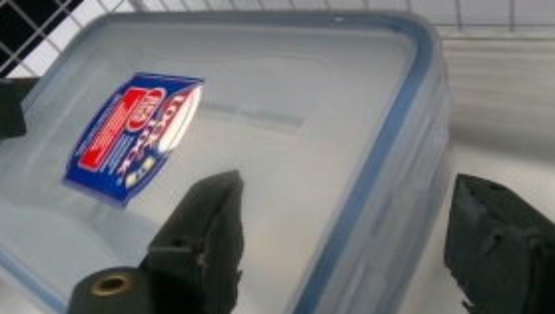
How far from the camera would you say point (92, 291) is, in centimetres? 6.6
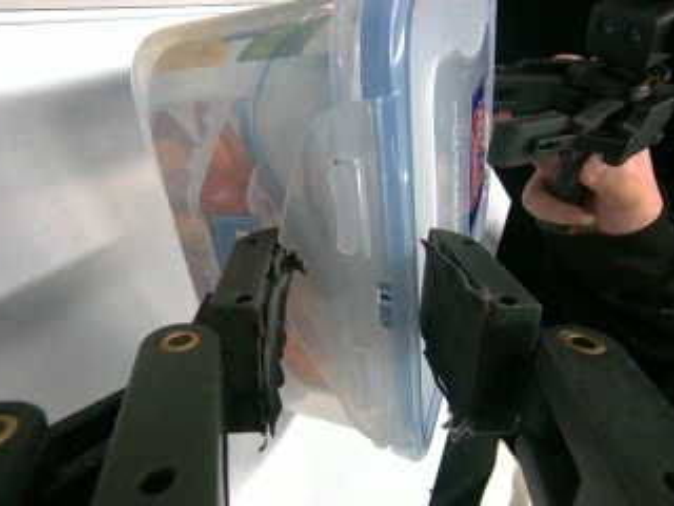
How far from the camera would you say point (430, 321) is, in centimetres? 10.0
